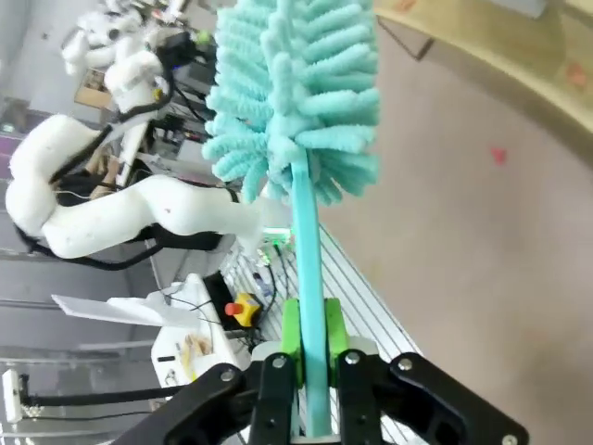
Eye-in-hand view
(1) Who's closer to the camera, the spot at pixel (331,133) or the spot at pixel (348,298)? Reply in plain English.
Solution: I'd say the spot at pixel (331,133).
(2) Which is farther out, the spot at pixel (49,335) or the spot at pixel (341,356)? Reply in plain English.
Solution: The spot at pixel (49,335) is farther.
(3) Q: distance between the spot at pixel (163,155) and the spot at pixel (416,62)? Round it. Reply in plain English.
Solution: It comes to 207 cm.
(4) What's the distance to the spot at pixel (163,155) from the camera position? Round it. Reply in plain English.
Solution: That's 223 cm.
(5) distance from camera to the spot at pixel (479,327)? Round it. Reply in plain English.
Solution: The camera is 43 cm from the spot at pixel (479,327).
